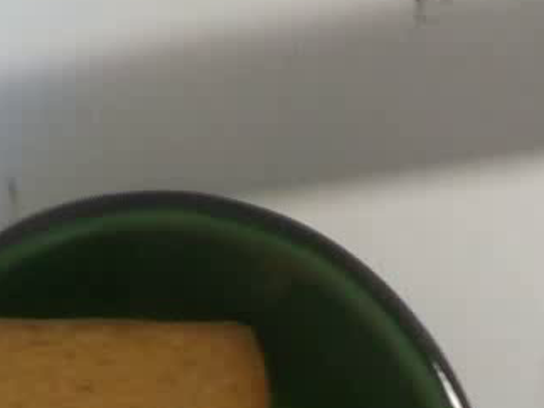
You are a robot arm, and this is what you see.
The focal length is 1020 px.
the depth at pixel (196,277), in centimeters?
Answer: 23.4 cm from the camera.
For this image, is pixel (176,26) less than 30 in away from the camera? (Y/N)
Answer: Y
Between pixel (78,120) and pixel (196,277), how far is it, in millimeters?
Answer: I get 89 mm.
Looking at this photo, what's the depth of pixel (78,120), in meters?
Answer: 0.302 m or so.
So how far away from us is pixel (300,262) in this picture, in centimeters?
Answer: That's 22.5 cm.
